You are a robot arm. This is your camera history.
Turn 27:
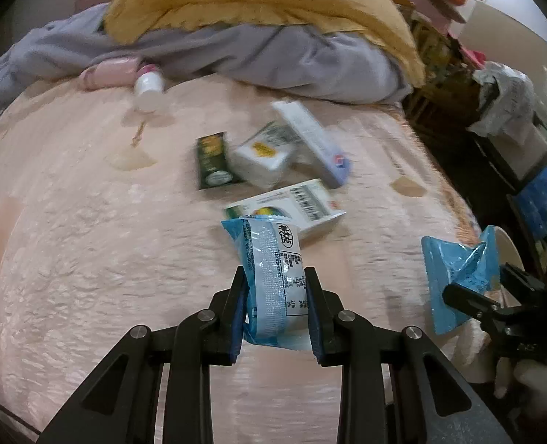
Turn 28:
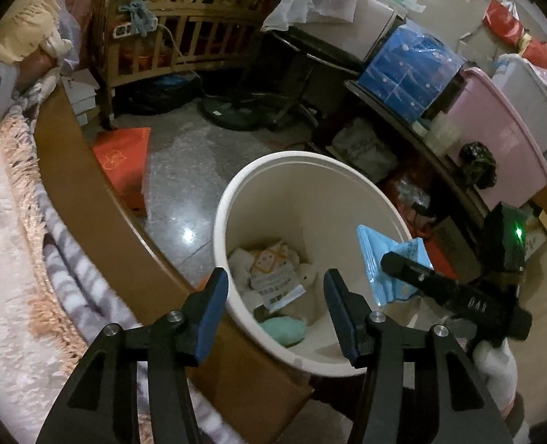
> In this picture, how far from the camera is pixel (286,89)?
About 123.0 centimeters
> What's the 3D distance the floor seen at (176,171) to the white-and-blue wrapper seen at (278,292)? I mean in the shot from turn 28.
About 62.1 centimeters
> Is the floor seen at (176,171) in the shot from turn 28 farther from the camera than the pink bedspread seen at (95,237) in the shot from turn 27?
Yes
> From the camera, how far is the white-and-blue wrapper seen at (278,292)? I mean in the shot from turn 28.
About 38.4 centimeters
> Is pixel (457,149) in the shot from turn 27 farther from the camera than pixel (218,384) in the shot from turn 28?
Yes
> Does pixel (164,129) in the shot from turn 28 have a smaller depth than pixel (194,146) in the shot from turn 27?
No
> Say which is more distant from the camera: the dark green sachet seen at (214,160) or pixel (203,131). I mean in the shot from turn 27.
Pixel (203,131)
